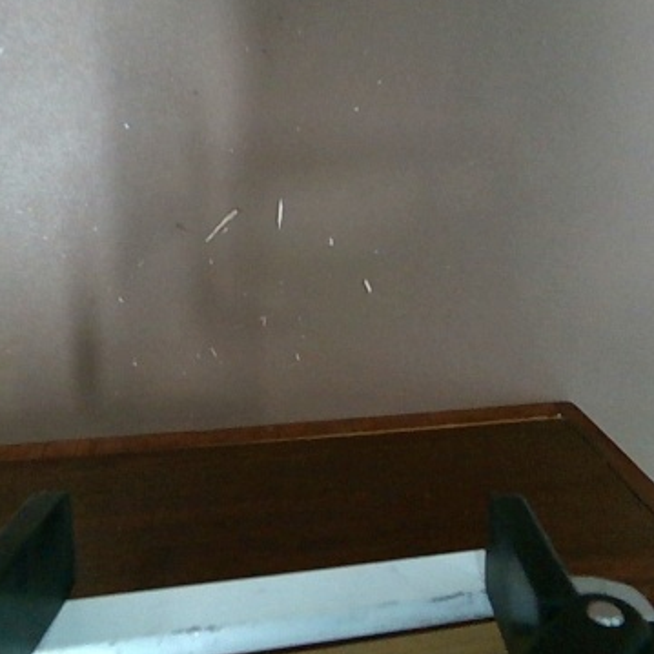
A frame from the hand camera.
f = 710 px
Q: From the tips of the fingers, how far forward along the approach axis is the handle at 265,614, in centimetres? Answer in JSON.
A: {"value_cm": 0.8}
